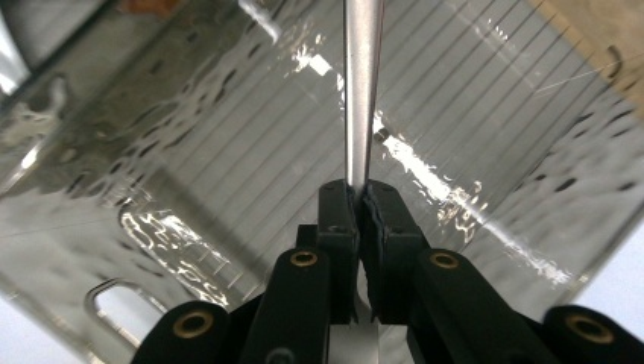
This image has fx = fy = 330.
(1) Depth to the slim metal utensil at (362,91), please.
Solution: About 8.2 cm.
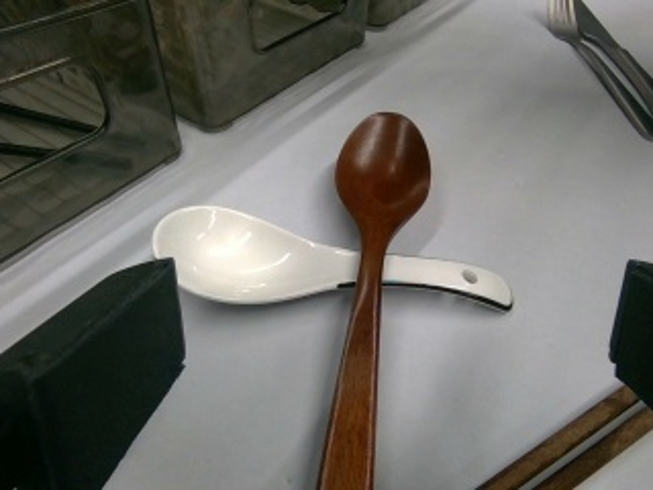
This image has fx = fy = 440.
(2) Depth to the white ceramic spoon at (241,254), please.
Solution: About 16.9 cm.
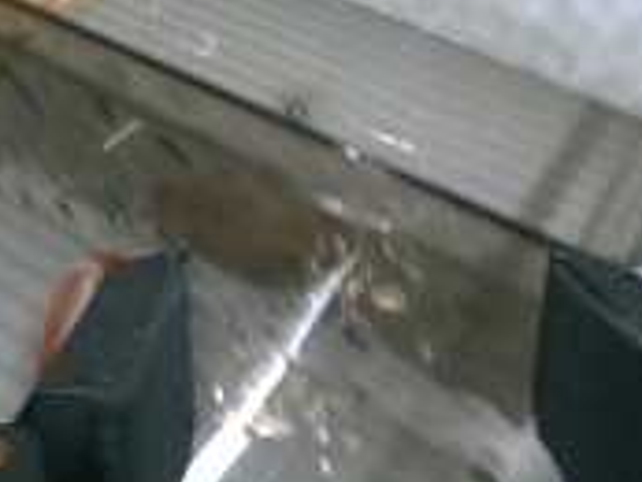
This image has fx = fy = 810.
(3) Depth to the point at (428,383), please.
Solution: About 22.2 cm.
